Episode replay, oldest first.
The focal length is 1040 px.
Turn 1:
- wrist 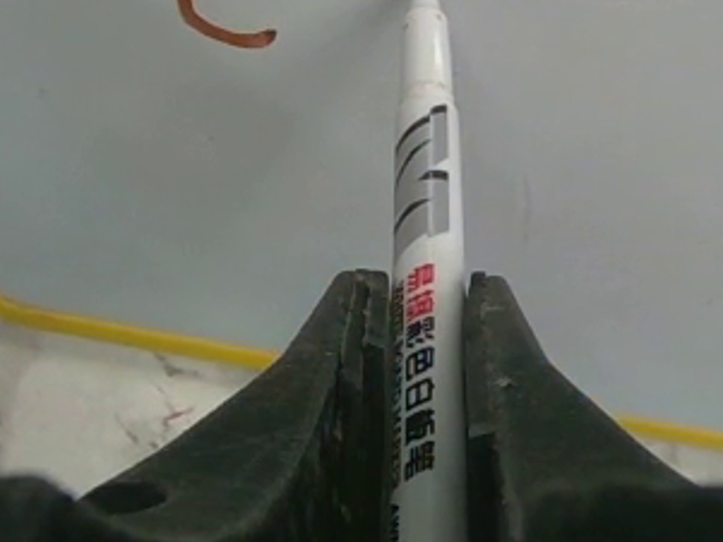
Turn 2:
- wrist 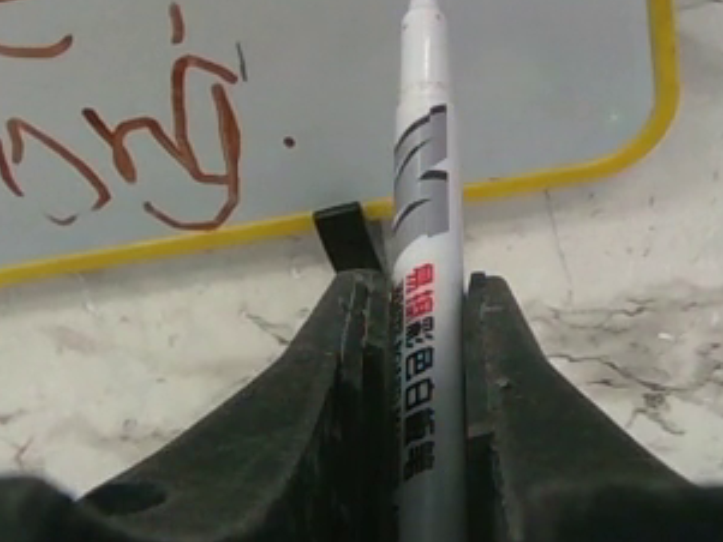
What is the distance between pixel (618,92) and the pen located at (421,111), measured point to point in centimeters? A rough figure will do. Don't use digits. twelve centimetres
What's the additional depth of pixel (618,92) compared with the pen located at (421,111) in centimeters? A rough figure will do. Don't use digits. ten centimetres
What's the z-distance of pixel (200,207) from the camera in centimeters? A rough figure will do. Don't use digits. twenty-nine centimetres
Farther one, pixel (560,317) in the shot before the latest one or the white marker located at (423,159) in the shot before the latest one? pixel (560,317) in the shot before the latest one
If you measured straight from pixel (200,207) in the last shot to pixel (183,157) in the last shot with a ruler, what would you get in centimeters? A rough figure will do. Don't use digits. two centimetres
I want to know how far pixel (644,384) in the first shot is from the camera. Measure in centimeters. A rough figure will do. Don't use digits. twenty-six centimetres
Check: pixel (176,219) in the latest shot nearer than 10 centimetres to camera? no
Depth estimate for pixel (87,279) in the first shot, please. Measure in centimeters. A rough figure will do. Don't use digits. twenty-four centimetres
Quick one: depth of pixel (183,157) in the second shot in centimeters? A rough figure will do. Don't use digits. twenty-seven centimetres
